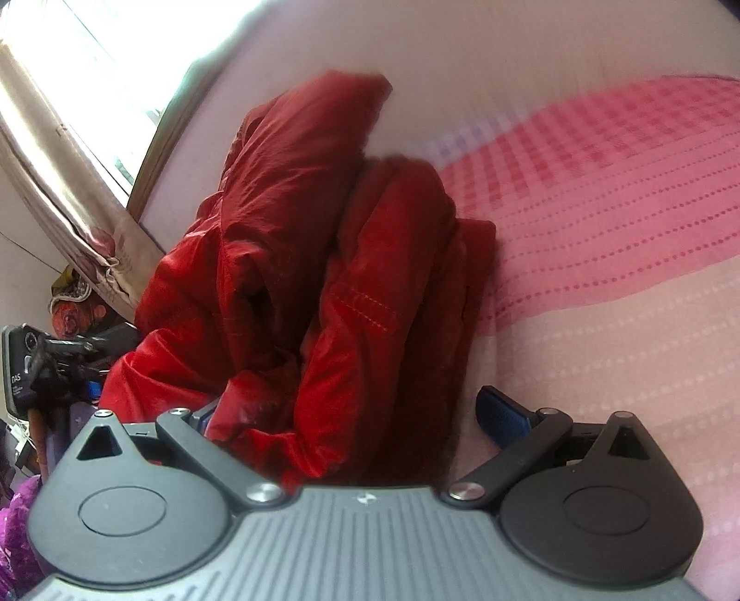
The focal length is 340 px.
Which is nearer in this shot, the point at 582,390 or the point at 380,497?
the point at 380,497

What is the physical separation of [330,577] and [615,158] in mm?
306

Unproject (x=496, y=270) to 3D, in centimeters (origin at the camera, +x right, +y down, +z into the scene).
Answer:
(8.4, -2.8, 21.9)

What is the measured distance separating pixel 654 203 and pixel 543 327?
0.12m

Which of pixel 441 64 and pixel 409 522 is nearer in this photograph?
pixel 409 522

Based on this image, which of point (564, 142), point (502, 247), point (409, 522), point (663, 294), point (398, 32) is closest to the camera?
point (409, 522)

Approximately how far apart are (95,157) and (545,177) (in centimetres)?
121.1

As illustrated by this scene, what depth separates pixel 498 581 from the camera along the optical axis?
35 millimetres

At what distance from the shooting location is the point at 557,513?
0.152 ft

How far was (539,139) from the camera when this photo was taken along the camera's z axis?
0.30m

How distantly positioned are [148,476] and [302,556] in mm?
36

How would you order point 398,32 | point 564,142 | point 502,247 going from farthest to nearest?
point 398,32, point 564,142, point 502,247

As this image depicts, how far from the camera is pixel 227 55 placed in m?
0.41

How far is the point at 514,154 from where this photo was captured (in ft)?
1.04

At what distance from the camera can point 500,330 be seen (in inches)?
7.29

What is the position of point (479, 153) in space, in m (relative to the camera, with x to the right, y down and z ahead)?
(0.132, -0.193, 0.373)

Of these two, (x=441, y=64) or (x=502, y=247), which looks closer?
(x=502, y=247)

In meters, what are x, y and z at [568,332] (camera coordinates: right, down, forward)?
(0.099, 0.010, 0.153)

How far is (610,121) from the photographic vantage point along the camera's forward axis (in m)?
0.24

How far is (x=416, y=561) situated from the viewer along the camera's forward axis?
41mm

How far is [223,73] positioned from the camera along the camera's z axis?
441 mm

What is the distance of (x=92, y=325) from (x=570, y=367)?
1503mm

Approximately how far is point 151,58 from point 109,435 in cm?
90.7
